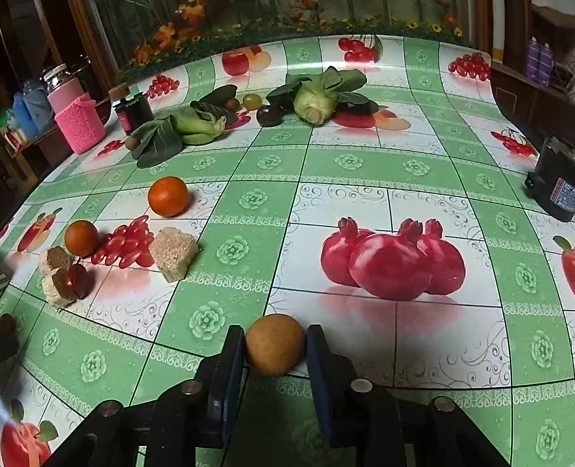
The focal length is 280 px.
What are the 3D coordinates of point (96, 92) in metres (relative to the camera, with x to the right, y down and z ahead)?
(-0.971, -0.784, 1.051)

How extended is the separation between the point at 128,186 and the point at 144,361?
0.667 feet

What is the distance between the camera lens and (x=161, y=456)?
0.140 feet

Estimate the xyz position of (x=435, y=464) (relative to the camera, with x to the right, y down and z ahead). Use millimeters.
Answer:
(40, 56, 44)

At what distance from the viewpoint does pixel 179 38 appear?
0.95 m

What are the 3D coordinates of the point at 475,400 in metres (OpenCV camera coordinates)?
(0.091, 0.074, 0.088)

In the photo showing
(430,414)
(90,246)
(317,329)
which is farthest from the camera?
(90,246)

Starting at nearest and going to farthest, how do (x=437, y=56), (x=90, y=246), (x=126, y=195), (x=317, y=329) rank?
(x=317, y=329)
(x=90, y=246)
(x=126, y=195)
(x=437, y=56)

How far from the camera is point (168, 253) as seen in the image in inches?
6.03

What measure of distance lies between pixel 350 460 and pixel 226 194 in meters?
0.20

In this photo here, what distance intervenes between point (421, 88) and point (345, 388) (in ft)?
1.44

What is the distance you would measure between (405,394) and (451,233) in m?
0.11

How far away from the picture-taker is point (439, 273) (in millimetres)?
141

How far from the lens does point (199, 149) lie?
28.3 centimetres

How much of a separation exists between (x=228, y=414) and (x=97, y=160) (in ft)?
1.41

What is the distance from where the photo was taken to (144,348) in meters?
0.13

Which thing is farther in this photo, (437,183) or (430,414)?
(437,183)

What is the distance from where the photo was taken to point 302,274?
0.15 metres

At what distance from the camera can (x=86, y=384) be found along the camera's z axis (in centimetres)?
11.2

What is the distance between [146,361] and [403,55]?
499 millimetres

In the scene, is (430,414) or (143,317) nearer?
(430,414)

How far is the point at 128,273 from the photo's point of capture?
0.17 m

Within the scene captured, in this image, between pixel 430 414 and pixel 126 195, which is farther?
pixel 126 195
